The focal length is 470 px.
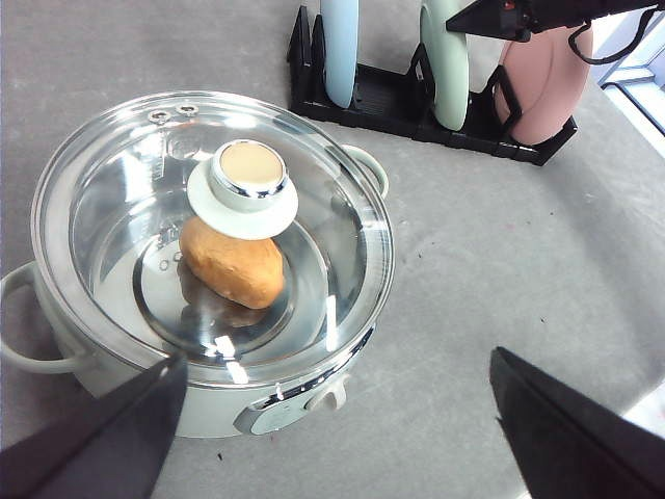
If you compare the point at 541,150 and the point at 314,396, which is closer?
the point at 314,396

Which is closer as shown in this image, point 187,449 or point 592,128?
point 187,449

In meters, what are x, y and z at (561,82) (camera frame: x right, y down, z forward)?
(0.273, -0.211, 0.601)

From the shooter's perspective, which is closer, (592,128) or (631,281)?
(631,281)

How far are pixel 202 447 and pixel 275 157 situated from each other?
9.44 inches

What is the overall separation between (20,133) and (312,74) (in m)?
0.321

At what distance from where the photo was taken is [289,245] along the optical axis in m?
0.454

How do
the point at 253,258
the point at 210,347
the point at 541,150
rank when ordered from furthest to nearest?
the point at 541,150 > the point at 210,347 > the point at 253,258

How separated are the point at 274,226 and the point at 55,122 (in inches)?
13.52

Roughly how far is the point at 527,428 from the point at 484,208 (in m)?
0.576

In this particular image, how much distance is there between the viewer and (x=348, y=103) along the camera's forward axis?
0.589 m

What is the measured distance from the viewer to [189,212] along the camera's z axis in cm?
42.7

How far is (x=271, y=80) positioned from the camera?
64.8cm

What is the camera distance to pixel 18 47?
1.750ft

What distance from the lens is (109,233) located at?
36.9cm

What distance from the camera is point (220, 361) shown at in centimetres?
38.6

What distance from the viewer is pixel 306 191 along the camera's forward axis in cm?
43.2

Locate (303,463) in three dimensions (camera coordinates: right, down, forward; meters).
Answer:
(-0.035, 0.180, 0.397)

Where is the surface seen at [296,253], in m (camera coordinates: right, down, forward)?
(-0.047, 0.004, 0.453)

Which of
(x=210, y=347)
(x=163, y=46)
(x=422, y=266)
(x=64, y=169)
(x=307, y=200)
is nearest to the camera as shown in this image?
(x=64, y=169)

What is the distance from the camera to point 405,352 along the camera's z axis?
1.601 feet

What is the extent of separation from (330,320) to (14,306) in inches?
10.23

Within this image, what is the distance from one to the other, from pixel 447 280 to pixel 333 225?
195 millimetres
